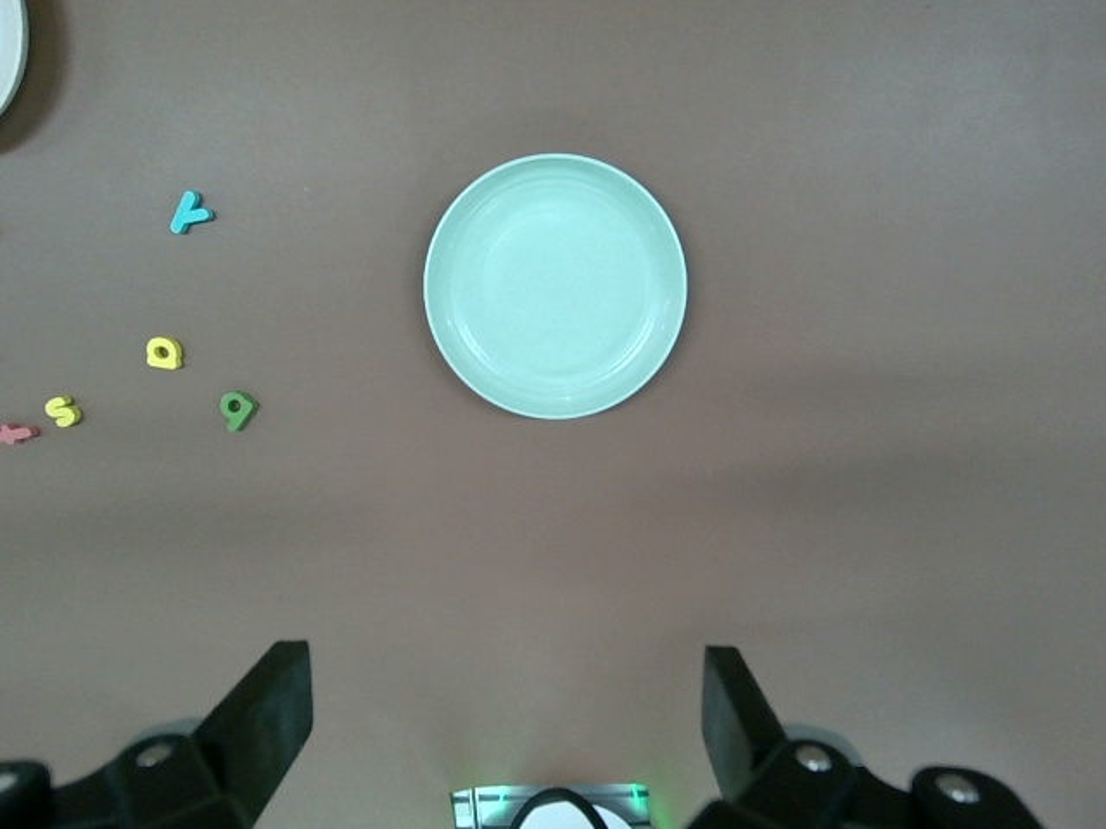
Would the green plate near (555, 289) make it through a 90 mm-wide passage? Format: JSON
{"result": false}

Find the distance between the green plate near (555, 289) and the camera. Use mm. Format: JSON
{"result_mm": 526}

